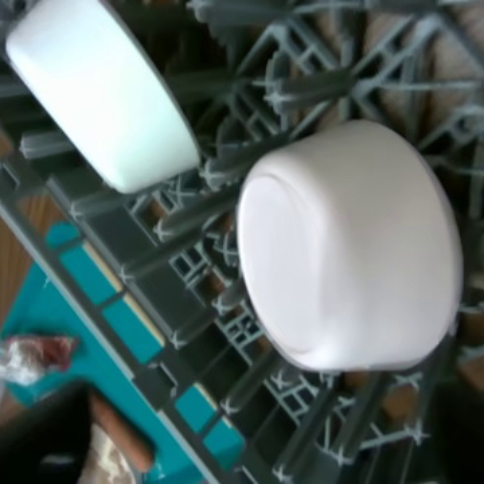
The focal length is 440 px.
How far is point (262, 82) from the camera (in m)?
0.261
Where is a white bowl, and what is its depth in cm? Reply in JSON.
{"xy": [351, 256], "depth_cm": 16.5}
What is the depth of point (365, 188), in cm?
17.1
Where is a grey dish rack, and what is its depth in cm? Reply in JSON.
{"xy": [330, 61], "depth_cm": 23.6}
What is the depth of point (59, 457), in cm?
7.8
